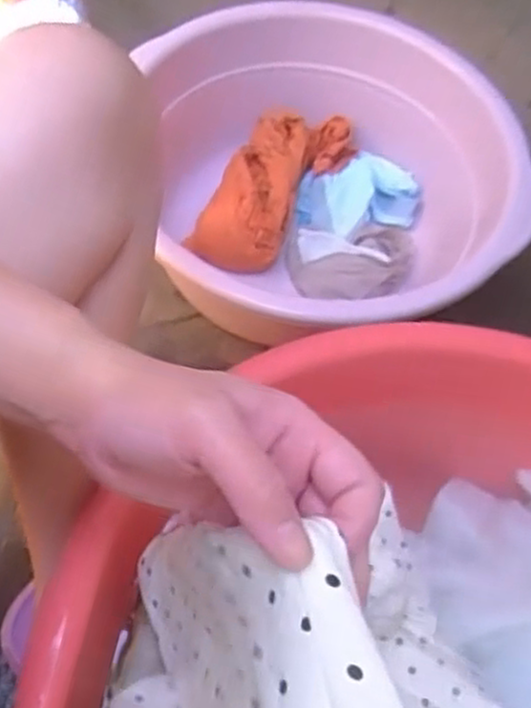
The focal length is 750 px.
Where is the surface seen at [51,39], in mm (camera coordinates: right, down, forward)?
(-116, -168, 386)

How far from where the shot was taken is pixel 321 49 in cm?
85.7

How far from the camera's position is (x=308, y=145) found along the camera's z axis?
88.9 cm

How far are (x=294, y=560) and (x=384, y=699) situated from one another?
2.03 inches

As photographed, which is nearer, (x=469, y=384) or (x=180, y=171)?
(x=469, y=384)

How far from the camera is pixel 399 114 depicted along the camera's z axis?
900 mm

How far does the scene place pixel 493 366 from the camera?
602mm

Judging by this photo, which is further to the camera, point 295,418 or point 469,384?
point 469,384

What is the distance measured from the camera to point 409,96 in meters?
0.88

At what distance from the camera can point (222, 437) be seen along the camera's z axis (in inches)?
10.39

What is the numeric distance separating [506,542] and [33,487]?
1.216ft

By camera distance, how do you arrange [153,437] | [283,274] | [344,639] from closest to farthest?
[344,639] < [153,437] < [283,274]

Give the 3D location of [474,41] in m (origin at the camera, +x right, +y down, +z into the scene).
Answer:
(0.287, -0.442, 1.083)

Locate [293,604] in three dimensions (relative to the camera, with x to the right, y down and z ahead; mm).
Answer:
(8, 87, 265)

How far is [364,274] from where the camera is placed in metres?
0.83

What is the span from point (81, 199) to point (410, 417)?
14.17 inches

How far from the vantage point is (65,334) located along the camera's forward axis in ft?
1.00

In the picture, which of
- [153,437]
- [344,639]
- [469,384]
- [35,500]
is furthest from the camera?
[469,384]

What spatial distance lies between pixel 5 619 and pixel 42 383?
17.18 inches

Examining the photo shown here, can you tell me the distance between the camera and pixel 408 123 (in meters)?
0.91

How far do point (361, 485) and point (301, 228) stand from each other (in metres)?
0.62

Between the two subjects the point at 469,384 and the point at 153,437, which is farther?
the point at 469,384

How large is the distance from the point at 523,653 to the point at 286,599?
0.37 m
